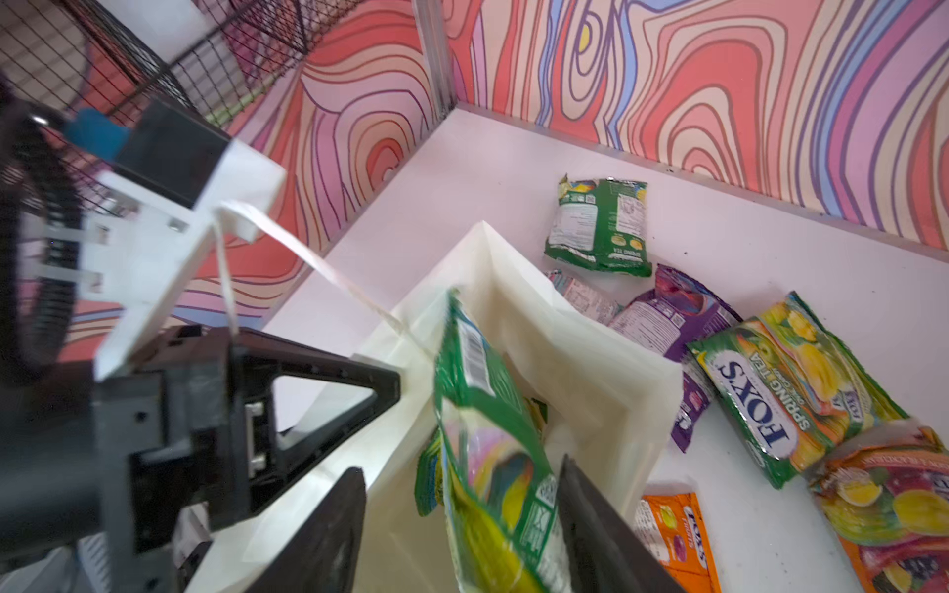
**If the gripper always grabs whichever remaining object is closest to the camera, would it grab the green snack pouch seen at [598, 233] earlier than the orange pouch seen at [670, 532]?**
no

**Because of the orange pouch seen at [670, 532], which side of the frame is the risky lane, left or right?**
right

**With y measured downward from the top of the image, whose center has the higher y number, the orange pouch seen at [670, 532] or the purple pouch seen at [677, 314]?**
the orange pouch

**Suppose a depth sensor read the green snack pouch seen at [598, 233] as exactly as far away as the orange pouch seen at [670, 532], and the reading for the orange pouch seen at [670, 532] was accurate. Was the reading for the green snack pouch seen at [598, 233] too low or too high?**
too low

